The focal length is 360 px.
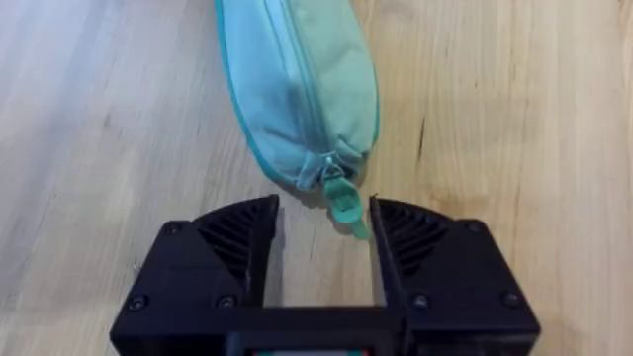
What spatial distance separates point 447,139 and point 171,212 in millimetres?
186

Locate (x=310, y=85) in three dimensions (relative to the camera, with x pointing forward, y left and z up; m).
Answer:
(0.160, 0.005, 0.039)

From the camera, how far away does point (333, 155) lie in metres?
0.17

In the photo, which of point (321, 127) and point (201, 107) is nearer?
point (321, 127)

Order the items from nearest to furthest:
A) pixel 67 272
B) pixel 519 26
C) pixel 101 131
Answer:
pixel 67 272 < pixel 101 131 < pixel 519 26

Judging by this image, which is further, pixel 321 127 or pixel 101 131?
pixel 101 131

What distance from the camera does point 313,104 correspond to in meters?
0.16

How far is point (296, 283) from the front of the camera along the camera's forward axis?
219mm

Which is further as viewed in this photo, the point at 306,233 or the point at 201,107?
the point at 201,107

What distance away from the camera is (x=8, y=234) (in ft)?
0.73

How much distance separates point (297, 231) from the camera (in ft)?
0.74

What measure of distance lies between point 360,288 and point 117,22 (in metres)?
0.25

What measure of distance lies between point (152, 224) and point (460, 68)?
0.762 ft

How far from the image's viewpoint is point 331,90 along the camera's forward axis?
6.75 inches

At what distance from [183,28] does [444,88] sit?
0.19 m

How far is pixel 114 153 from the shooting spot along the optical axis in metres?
0.24

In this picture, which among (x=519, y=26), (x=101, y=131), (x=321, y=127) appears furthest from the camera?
(x=519, y=26)

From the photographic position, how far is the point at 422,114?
24.8cm

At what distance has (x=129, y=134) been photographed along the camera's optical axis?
0.792 feet

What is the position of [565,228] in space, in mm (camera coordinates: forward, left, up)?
(229, -155, -36)

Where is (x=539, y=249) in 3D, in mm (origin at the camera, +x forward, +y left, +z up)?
(226, -136, -48)

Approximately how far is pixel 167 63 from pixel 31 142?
10.3 centimetres

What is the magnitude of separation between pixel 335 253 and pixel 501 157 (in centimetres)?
12.8
